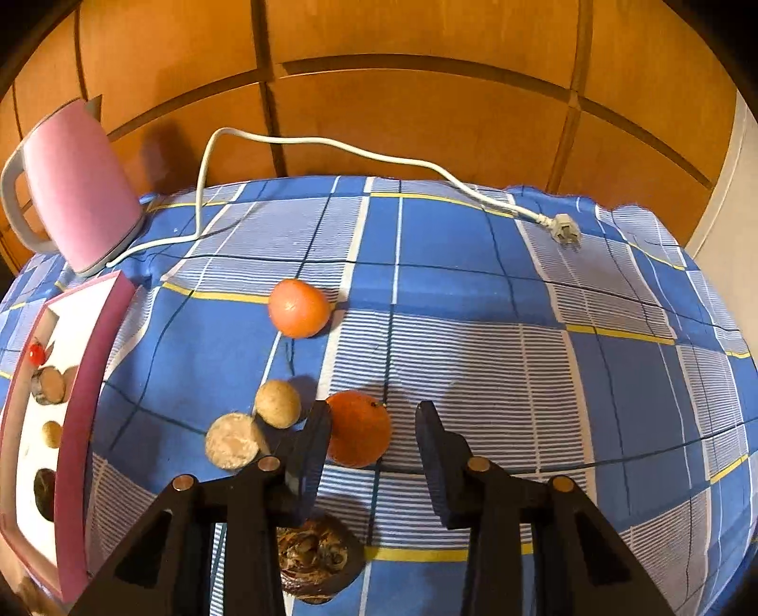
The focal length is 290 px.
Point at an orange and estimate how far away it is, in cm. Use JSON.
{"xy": [298, 309], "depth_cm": 17.0}
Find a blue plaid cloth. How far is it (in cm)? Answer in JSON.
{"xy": [601, 364], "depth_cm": 17.3}
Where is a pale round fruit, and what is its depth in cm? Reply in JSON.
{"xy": [277, 401], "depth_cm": 14.5}
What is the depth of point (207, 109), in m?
0.26
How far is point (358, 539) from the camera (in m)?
0.12
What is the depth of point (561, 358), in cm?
17.7
